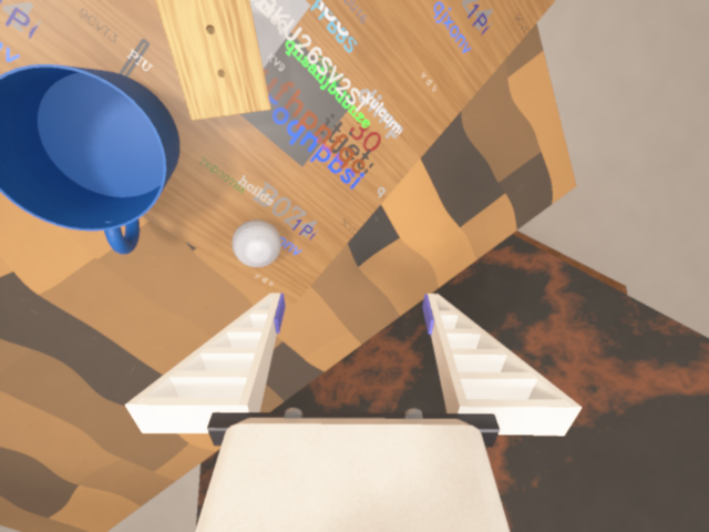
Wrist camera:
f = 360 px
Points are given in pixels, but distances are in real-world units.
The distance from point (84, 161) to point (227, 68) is 0.14 m.
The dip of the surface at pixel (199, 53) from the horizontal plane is 0 degrees.
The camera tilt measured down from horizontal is 58 degrees.
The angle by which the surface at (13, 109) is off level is 90 degrees.
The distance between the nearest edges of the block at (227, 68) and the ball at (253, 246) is 0.09 m.
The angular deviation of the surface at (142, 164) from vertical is 90 degrees.
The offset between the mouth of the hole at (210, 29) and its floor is 0.01 m.
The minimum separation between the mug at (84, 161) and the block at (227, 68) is 0.02 m.
